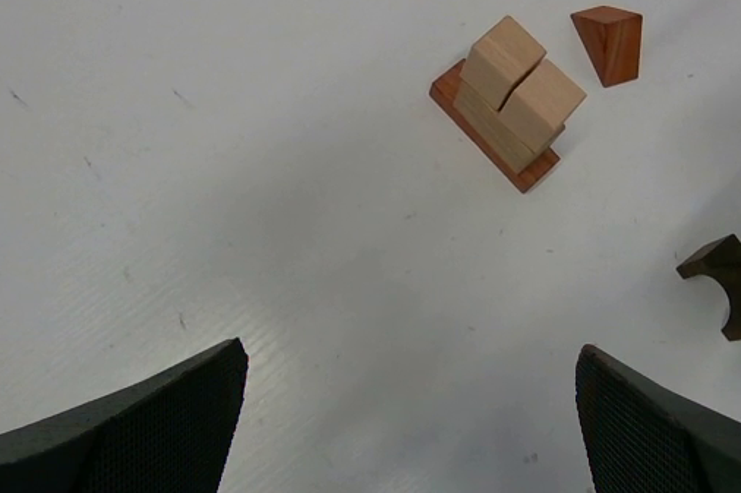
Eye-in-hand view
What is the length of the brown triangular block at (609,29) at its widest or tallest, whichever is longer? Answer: 5.3cm
